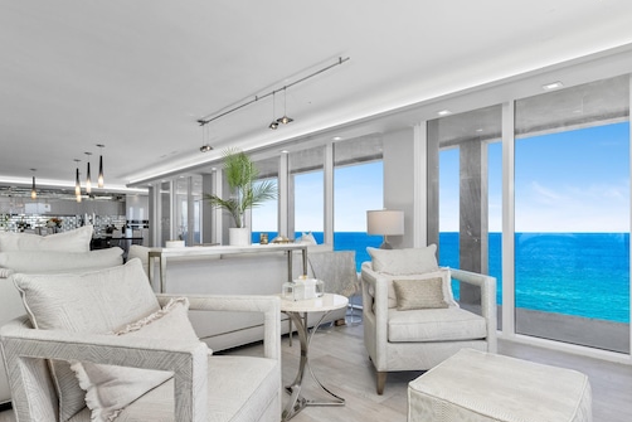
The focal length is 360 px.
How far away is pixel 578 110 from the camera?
140 inches

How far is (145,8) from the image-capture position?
2.54m

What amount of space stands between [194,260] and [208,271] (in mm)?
155

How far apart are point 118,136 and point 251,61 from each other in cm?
376

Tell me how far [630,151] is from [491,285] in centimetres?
188

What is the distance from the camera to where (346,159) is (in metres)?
5.81

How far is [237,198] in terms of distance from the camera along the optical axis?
310cm

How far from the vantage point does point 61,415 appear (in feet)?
3.91

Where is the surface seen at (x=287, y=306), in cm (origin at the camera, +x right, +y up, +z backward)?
(-16, -54, -200)

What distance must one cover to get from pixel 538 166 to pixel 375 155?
88.0 inches

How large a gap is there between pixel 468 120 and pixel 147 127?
4508mm

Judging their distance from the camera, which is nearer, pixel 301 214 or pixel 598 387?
pixel 598 387

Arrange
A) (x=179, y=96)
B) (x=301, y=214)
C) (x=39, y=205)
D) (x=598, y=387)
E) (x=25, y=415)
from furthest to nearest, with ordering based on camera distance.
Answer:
(x=39, y=205)
(x=301, y=214)
(x=179, y=96)
(x=598, y=387)
(x=25, y=415)

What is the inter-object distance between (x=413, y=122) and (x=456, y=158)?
0.68 meters

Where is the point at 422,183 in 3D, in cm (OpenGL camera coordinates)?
(135, 34, -464)

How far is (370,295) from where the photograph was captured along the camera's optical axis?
9.18 feet

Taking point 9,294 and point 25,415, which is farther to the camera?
point 9,294

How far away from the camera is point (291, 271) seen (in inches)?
142

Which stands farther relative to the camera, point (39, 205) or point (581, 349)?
point (39, 205)

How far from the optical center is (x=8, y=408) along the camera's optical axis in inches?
82.8

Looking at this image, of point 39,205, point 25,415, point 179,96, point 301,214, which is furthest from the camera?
point 39,205

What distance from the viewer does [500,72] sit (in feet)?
11.5

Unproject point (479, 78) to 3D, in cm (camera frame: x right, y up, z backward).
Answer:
(159, 128, -365)
